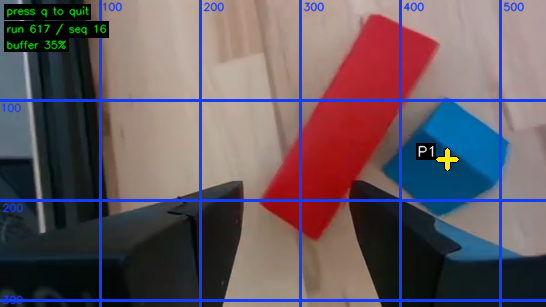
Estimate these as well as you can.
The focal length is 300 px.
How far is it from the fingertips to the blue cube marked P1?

Approximately 5.5 cm.

